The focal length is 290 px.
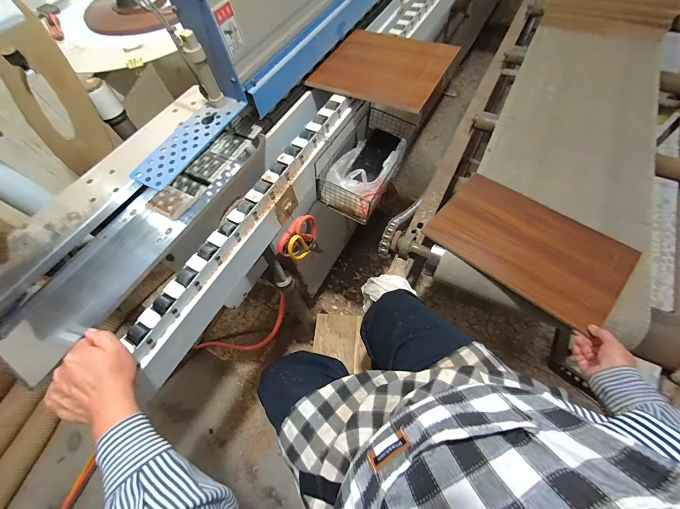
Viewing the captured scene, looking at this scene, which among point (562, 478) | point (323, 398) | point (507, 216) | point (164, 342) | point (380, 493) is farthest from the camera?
point (507, 216)

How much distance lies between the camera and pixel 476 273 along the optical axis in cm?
65.4

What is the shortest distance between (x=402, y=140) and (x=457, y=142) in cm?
37.8

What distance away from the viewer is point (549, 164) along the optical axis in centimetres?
80.6

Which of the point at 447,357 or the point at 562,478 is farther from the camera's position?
the point at 447,357

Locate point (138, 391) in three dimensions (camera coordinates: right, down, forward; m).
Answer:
(-0.290, 0.198, 0.418)

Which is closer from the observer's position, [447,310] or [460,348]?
[460,348]

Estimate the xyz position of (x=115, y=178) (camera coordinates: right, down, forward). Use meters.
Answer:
(-0.412, -0.139, 0.533)

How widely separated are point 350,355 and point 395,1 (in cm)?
115.7

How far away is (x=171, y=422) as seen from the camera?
1.177 m

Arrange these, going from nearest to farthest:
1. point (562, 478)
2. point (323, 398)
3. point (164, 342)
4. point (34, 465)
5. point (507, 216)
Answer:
point (562, 478)
point (164, 342)
point (323, 398)
point (507, 216)
point (34, 465)

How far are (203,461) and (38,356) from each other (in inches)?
28.88

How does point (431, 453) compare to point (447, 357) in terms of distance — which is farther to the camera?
point (447, 357)

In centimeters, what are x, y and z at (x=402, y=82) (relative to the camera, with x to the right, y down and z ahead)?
(13.3, -37.1, 62.3)

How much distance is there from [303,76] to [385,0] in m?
0.452

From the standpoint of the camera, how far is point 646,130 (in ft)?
2.751

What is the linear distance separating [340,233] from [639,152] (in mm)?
949

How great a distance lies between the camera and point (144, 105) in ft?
6.014

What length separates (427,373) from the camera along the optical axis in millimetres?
521

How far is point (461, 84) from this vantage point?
209.0 cm

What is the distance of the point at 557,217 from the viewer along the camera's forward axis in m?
0.679

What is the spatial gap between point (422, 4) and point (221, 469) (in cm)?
168.7

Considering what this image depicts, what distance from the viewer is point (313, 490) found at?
458mm
